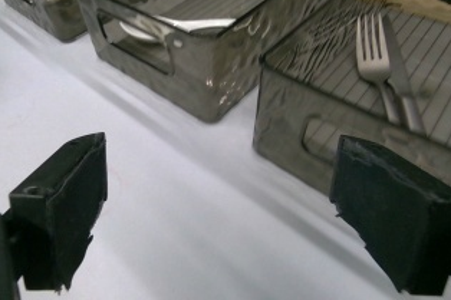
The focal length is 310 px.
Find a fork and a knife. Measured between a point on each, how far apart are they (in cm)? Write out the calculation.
Fork: pixel (371, 45), depth: about 26.7 cm
Knife: pixel (398, 81), depth: about 24.5 cm
Offset across the image: about 3.5 cm
Depth offset = 26.7 - 24.5 = 2.2 cm
Straight-line distance = sqrt(offset across the image^2 + depth offset^2) = sqrt(3.5^2 + 2.2^2) = 4.1 cm
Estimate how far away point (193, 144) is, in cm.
22.6
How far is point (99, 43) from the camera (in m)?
0.279
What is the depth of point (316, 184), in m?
0.190
